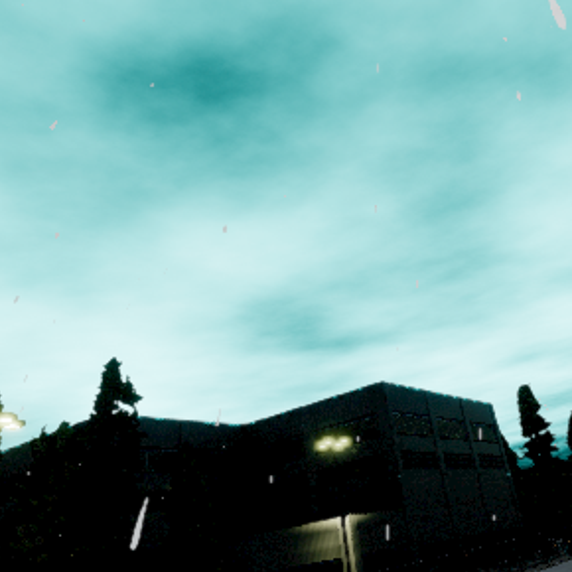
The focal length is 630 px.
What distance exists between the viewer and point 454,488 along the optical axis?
60746mm

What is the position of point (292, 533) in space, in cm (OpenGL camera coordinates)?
(110, -1728, -4947)

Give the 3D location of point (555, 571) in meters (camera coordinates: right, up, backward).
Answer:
(17.06, -17.15, -40.73)

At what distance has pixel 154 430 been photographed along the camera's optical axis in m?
57.0

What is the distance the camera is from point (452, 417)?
2576 inches

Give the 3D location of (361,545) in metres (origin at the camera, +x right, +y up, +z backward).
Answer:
(5.84, -17.46, -47.12)

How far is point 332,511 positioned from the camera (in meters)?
57.0

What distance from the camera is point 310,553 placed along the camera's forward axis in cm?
4818

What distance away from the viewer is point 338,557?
4666 cm

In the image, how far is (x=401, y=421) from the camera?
57.3 meters

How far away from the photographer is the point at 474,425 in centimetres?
6925

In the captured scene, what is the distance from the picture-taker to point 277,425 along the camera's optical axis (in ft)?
206
